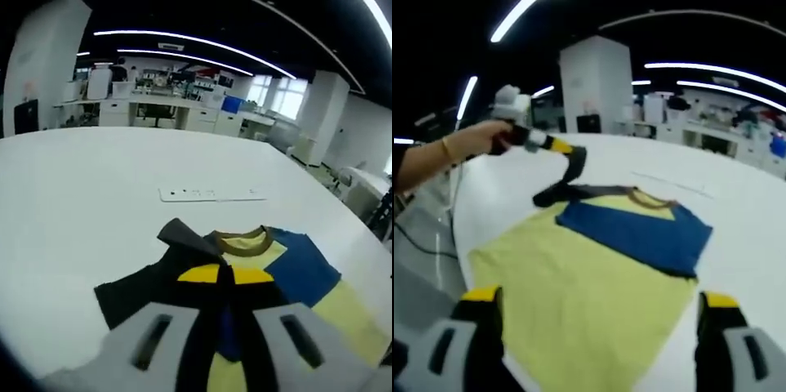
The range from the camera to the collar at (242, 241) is 12.6 inches.
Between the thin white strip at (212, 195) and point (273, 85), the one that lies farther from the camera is point (273, 85).
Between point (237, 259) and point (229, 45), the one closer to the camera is point (237, 259).
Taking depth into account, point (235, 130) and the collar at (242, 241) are 91.2 inches apart.
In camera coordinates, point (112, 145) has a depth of 23.7 inches.
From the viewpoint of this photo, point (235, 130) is 91.8 inches away.
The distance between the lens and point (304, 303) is 8.2 inches.
